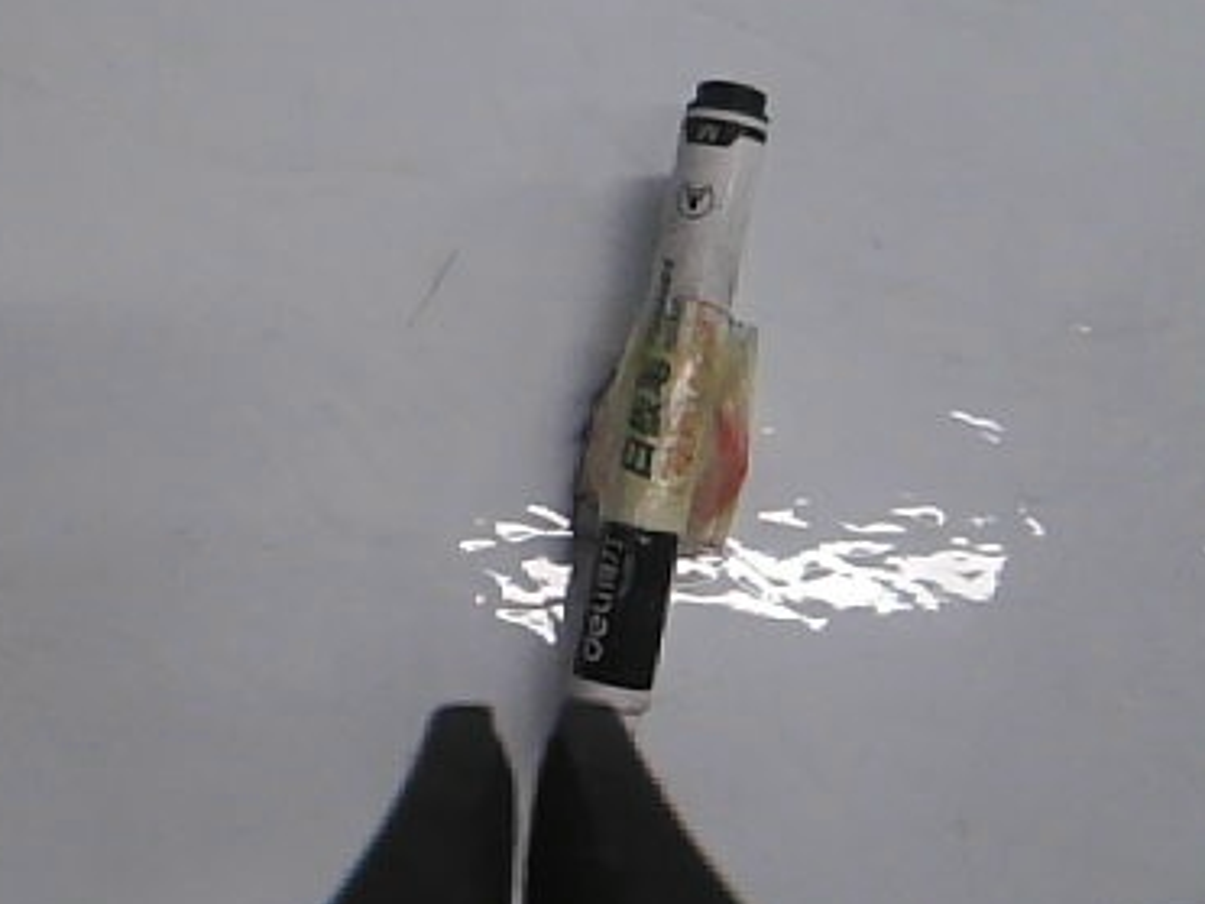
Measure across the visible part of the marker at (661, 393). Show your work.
Actual size ≈ 2.6 cm
Opposite edges: (613, 381), (748, 415)
Size in pixels = √((748 - 613)² + (415 - 381)²) = 139 px
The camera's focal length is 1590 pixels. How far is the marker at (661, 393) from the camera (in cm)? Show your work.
Depth = focal length × actual size / size in pixels = 1590 × 2.6 / 139 = 29.7 cm
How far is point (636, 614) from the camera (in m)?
0.275
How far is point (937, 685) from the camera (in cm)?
30.2
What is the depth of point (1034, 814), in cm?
30.2
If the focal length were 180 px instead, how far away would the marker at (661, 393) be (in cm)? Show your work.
Depth = focal length × actual size / size in pixels = 180 × 2.6 / 139 = 3.4 cm
